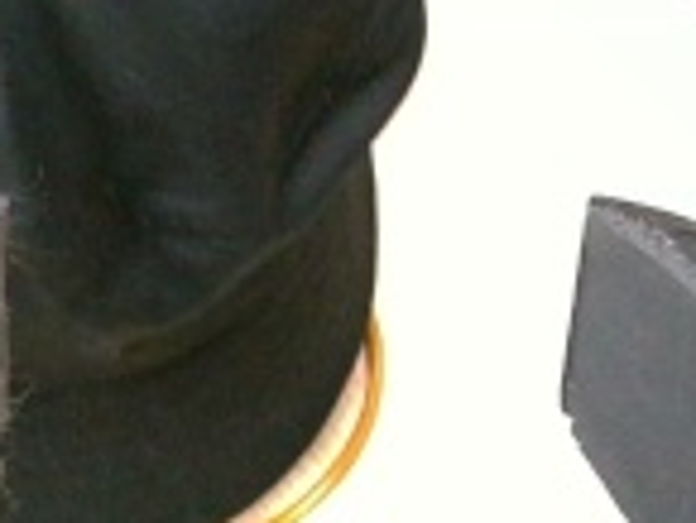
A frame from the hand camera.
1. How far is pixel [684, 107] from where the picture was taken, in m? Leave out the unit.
0.45
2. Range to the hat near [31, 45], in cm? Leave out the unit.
18
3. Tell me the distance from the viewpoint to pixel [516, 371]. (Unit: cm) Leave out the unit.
38
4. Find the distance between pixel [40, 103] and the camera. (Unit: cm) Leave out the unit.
18
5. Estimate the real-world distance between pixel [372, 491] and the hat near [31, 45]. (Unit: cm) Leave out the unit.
22
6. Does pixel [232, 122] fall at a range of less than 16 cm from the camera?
nope
